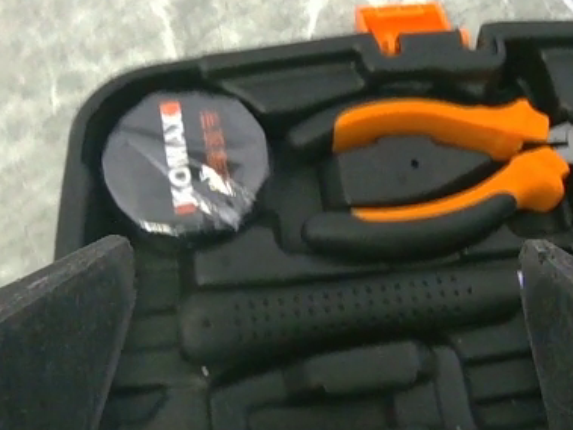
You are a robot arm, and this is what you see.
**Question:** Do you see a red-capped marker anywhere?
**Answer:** no

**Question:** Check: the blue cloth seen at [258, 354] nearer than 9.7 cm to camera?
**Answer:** not in the image

